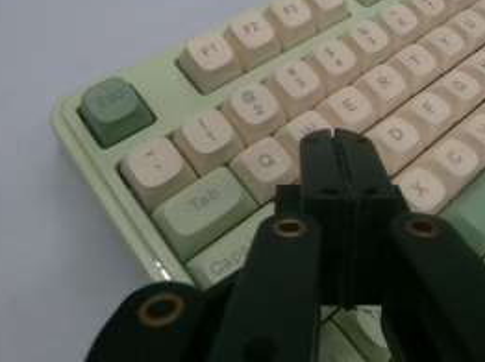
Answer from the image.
<question>the Esc key at <115, 109> broader than 1 cm
(1) Yes (2) No</question>
<answer>(1)</answer>
